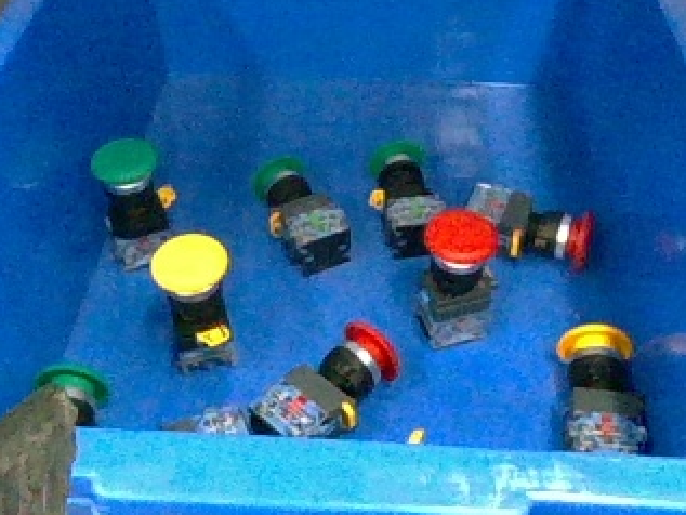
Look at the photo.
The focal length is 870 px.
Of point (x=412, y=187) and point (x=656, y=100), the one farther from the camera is point (x=412, y=187).
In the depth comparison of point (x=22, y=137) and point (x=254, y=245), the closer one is point (x=22, y=137).
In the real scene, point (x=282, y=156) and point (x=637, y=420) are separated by 12.7 in, point to point.
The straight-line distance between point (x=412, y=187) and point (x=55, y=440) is 19.6 in.
